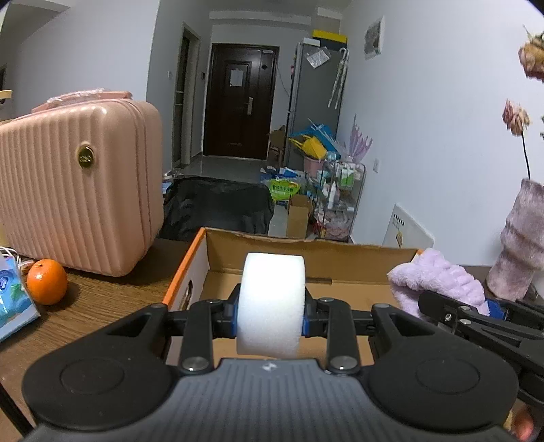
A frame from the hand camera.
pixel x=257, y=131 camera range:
4.32 metres
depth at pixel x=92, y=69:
1.80 metres
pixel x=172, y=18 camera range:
1.97 metres
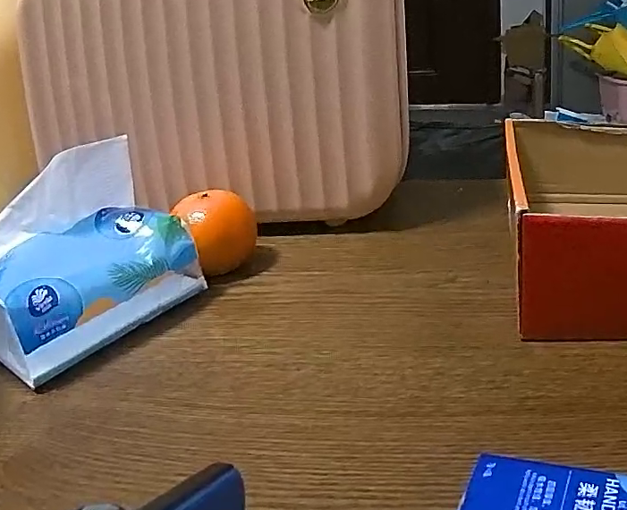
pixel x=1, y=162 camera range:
0.56 metres
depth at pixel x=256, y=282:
0.44 metres
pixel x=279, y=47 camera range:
0.46 metres
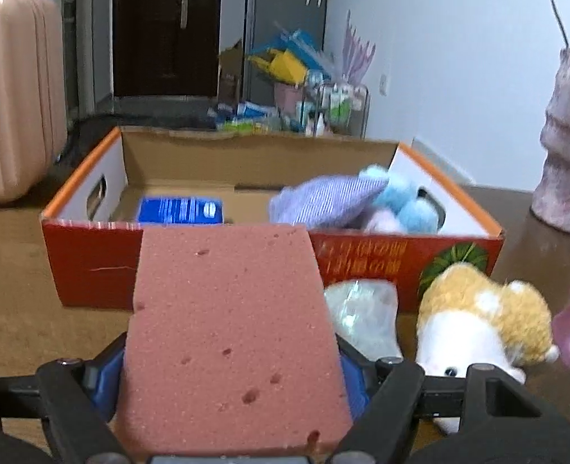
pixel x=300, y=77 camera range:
2.36 metres
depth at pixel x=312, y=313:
0.14 metres
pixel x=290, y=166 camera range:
0.48 metres
